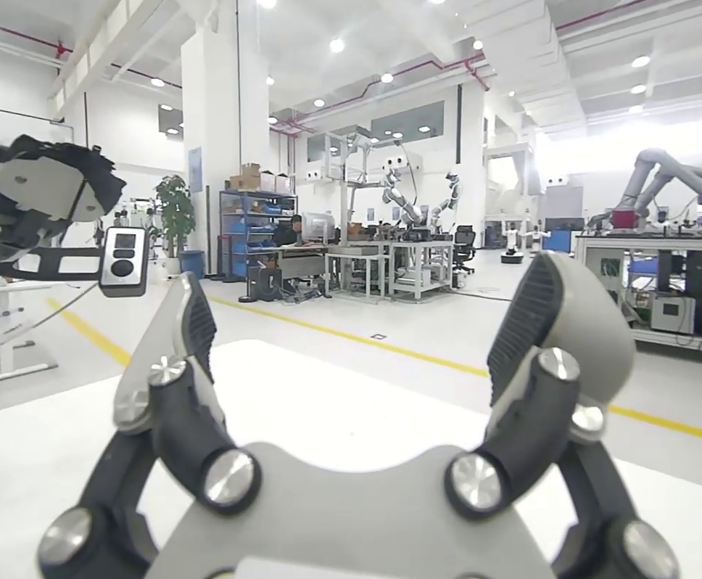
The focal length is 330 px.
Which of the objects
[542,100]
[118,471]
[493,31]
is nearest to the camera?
[118,471]

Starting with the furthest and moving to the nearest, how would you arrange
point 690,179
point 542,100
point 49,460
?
point 542,100
point 690,179
point 49,460

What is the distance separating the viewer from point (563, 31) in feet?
15.99

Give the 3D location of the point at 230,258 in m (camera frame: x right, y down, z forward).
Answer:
(-1.732, -0.483, 4.655)

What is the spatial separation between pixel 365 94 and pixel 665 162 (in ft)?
19.91

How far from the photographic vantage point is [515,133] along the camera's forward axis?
6.66 metres

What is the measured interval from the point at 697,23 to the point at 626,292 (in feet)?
17.28

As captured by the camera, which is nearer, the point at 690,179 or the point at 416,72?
the point at 690,179

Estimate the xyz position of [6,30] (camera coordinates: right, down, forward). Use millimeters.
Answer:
(-6248, -4720, 5384)

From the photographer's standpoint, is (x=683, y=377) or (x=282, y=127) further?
(x=282, y=127)

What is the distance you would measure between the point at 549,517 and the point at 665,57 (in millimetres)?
8119

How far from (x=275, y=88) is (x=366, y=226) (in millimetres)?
4295

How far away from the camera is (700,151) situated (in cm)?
528.3

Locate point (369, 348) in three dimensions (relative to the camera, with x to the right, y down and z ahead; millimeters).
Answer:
(157, 458, 2743)

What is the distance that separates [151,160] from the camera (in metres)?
6.76

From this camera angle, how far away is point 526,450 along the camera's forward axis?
6.6 centimetres

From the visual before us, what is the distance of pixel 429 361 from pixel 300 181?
544.0cm

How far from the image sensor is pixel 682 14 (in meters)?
4.25

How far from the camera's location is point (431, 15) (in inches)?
177.60

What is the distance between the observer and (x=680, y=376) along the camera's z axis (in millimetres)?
2173

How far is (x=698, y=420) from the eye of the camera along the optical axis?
5.645 feet

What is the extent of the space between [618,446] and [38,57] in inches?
394.18
